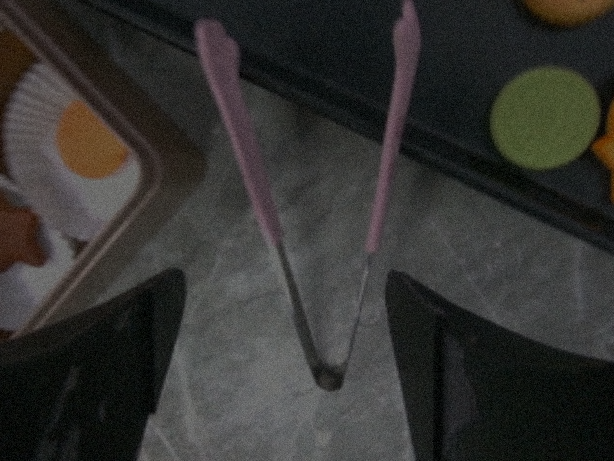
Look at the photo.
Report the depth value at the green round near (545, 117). 181 millimetres
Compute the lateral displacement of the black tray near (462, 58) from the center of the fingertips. 80 millimetres right
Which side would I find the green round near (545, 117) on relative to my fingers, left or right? right
